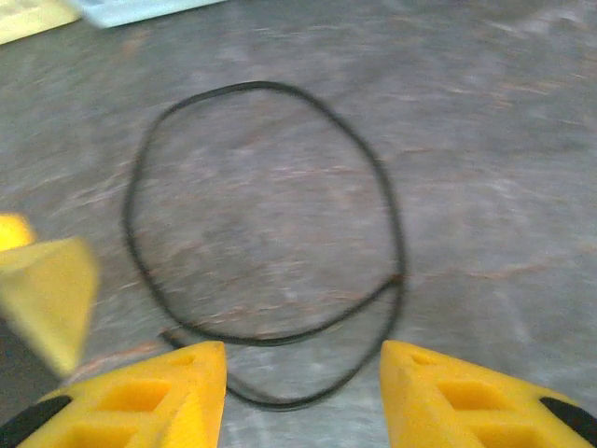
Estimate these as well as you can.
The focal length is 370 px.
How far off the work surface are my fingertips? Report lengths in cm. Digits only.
6.0
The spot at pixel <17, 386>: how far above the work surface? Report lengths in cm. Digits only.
8.4
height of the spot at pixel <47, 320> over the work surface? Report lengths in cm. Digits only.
8.1
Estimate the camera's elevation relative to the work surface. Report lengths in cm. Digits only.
15.3
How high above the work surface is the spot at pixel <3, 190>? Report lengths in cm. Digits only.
0.0
